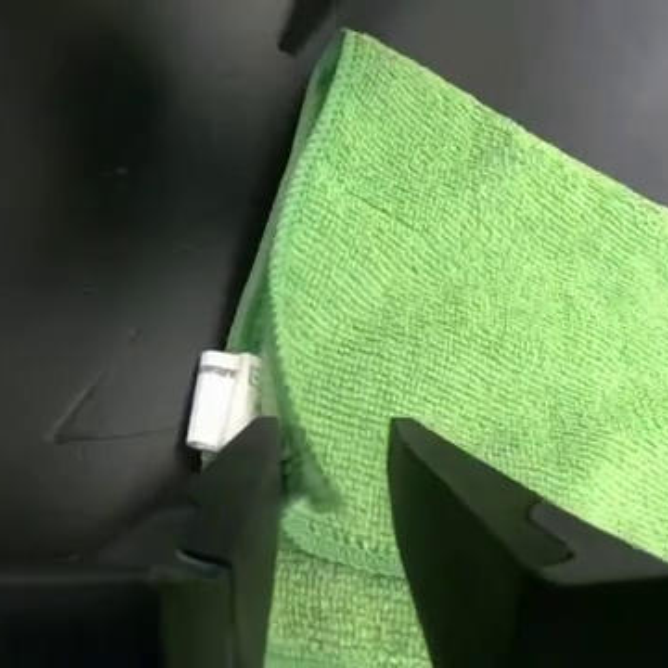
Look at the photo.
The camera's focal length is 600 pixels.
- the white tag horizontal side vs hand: left
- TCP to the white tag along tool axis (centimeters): 1.7
